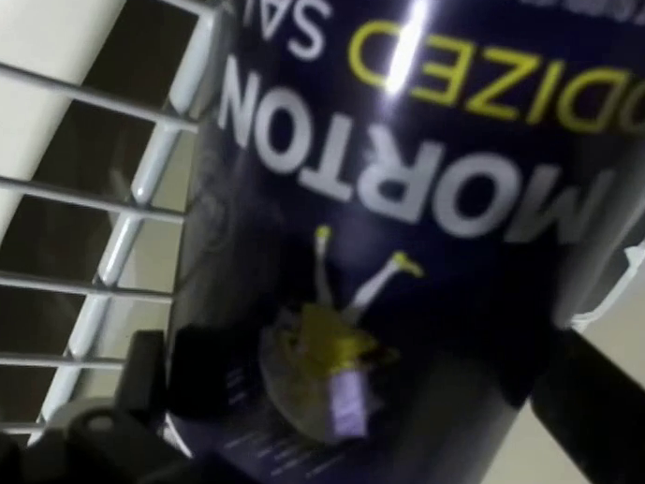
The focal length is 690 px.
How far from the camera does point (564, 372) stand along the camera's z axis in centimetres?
15.2

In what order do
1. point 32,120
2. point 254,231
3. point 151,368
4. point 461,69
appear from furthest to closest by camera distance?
1. point 32,120
2. point 151,368
3. point 254,231
4. point 461,69

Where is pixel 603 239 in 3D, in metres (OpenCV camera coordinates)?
(0.044, 0.000, 0.116)

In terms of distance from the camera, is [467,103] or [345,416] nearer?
[467,103]

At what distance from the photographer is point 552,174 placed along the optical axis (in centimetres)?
10.0

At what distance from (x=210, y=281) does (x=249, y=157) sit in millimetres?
27

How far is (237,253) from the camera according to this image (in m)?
0.12

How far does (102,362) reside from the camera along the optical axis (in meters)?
0.18

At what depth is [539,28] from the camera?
88mm

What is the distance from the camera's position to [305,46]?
3.74 inches

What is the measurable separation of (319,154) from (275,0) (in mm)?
22

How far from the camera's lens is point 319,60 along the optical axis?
0.310 feet

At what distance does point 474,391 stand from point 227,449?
0.157 feet

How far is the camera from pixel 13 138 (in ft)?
1.11

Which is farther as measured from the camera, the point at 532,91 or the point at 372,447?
the point at 372,447

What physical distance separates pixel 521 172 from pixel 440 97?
0.02 meters

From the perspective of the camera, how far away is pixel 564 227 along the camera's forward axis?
10.7cm

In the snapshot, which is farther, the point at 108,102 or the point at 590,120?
the point at 108,102

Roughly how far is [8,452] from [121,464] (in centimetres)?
1.8

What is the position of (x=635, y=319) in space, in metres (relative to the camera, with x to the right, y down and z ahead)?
(0.143, 0.037, 0.342)

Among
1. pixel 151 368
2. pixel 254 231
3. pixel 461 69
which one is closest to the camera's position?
pixel 461 69

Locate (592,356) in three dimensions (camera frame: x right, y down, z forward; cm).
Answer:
(5.4, 2.3, 14.8)
